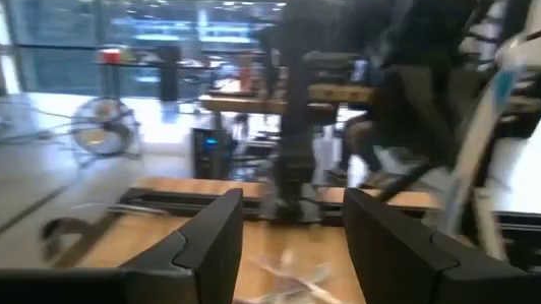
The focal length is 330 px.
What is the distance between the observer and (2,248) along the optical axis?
1.994 meters

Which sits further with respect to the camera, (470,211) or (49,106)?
(49,106)

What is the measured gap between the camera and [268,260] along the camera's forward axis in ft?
1.929

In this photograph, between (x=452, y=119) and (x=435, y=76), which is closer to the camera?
(x=452, y=119)

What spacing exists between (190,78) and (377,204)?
4.367 metres

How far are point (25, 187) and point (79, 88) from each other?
2.497 meters

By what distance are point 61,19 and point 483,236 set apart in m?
5.548

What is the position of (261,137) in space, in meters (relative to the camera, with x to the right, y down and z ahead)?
(-0.081, -0.133, 3.068)

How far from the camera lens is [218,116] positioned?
201.7 cm

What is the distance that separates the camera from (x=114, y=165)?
324.1 cm

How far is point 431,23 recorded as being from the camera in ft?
0.807

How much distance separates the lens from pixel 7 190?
2.683 m

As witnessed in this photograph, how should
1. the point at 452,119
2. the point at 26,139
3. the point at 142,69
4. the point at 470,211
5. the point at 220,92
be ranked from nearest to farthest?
the point at 452,119
the point at 470,211
the point at 220,92
the point at 26,139
the point at 142,69

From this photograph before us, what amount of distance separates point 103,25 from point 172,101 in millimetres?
1496

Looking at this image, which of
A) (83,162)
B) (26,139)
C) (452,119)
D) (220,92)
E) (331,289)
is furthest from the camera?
(26,139)

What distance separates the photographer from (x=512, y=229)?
68.0 cm

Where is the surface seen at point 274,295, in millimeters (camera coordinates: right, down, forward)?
(5, 221, 510)

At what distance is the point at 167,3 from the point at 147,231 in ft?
14.408

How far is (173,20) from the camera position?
435.5 centimetres

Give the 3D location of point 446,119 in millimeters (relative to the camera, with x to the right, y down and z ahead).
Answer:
(122, -22, 226)

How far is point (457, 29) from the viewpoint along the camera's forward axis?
24.6 cm

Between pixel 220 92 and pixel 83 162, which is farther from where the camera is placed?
pixel 83 162

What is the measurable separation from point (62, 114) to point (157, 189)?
4.406 meters
